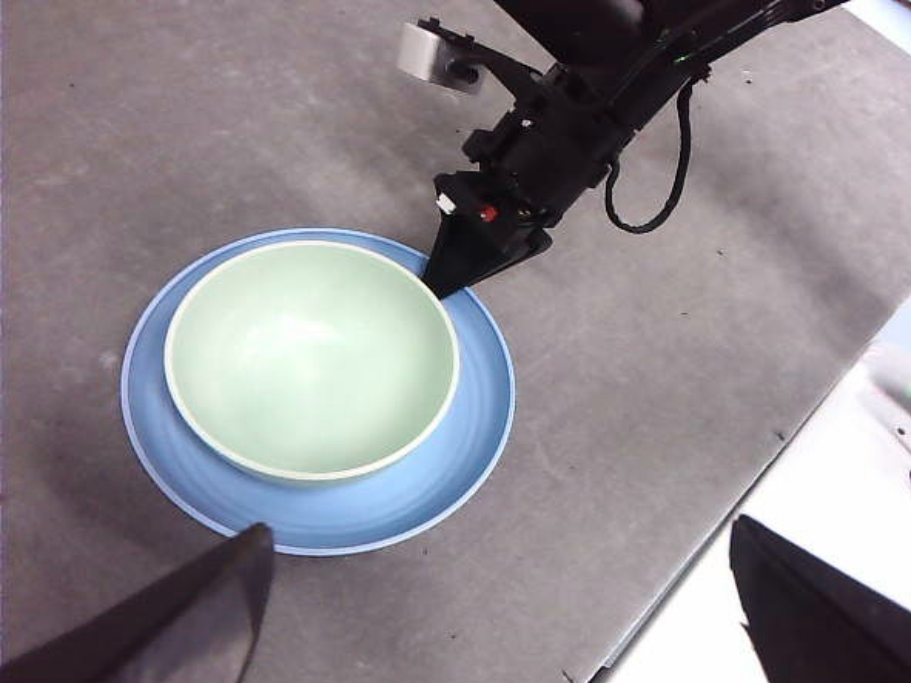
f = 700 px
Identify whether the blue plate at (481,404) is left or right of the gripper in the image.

Easy: left.

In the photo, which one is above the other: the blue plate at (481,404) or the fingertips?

In the photo, the blue plate at (481,404) is above the fingertips.

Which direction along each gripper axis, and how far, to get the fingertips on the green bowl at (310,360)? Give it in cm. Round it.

It's 11 cm to the left, 6 cm down and 27 cm forward.

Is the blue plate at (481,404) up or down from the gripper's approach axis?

It's down in the gripper's frame.

